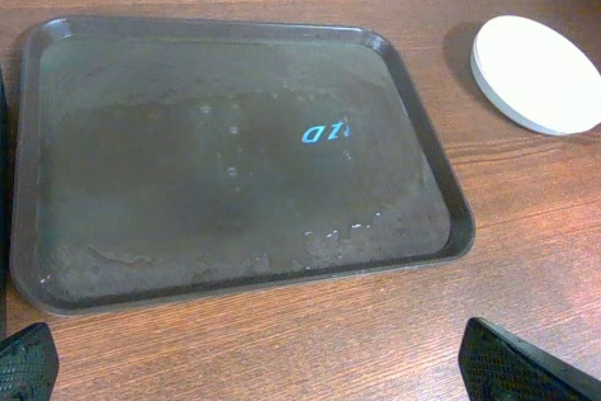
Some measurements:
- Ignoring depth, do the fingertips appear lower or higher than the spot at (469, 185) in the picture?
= lower
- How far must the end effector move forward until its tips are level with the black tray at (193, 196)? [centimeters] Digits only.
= 25.7
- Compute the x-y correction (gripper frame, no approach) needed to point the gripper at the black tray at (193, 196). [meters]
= left by 0.059, then down by 0.086
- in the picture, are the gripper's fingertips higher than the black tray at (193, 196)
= no
